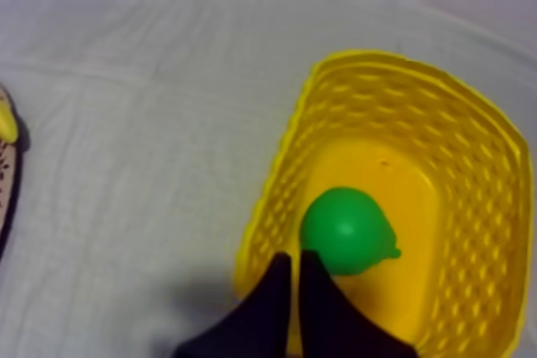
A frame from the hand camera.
Find the distance between the basket at (397, 134) and the camera. 319 mm.
how wide the green toy pear at (347, 232) is? 60 mm.
So how far away from us is the green toy pear at (347, 232) in this picture? 242 mm.
